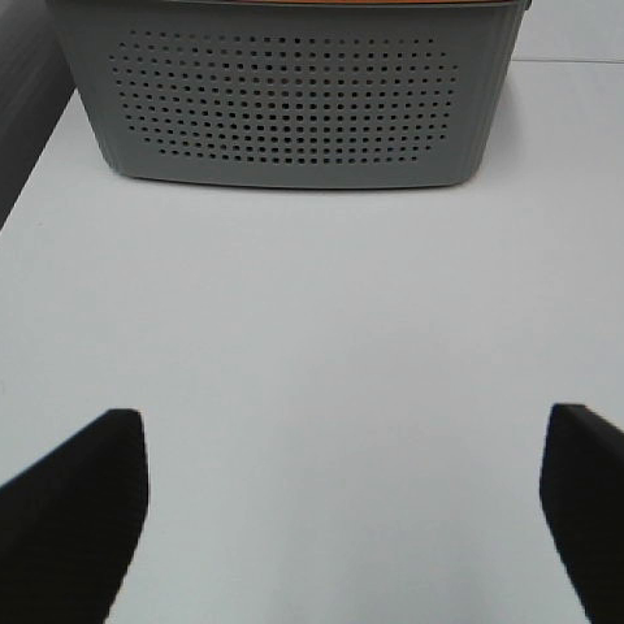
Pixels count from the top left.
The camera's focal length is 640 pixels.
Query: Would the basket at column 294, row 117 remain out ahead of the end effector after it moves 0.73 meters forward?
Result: nope
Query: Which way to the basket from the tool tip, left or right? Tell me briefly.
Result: That's left.
